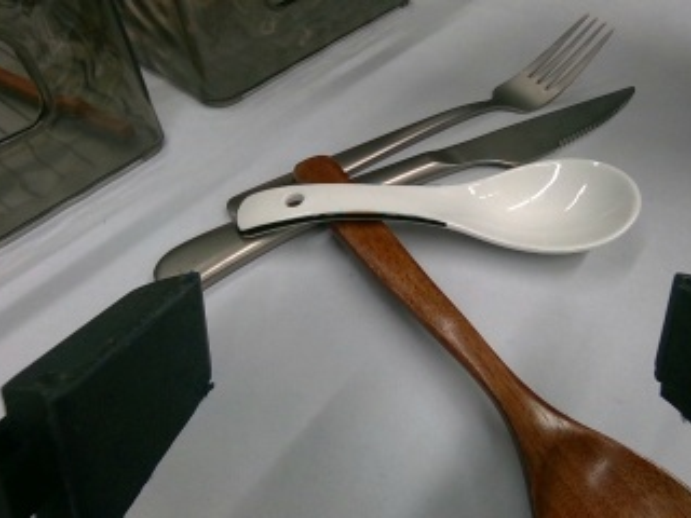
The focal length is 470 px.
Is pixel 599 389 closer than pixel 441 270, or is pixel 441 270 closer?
pixel 599 389

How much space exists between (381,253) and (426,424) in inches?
2.04

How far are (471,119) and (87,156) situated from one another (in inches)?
5.98

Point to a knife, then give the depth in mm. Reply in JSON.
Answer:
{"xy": [515, 134], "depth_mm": 195}

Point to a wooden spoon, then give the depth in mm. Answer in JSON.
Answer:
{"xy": [441, 324], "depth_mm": 129}

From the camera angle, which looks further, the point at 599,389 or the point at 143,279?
the point at 143,279

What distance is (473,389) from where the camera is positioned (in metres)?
0.132

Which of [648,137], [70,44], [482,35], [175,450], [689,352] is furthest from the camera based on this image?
[482,35]

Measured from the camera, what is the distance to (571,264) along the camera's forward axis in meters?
0.158

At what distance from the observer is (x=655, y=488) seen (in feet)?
0.326

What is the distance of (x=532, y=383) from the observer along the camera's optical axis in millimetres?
132

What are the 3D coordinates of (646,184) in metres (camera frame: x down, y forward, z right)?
(-0.031, 0.182, 0.125)

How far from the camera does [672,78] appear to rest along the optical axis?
22.9 centimetres

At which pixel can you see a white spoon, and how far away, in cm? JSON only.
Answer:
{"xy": [473, 203], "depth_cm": 15.8}

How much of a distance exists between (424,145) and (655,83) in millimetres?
139

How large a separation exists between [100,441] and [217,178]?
13.4 centimetres

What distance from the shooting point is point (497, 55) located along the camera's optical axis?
0.240m

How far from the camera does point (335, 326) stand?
14.5 cm

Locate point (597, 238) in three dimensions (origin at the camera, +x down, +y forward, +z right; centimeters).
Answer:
(-0.7, 14.4, 8.2)

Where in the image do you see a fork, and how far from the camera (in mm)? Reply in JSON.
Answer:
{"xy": [473, 106], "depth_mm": 206}

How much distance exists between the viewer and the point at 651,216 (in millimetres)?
171
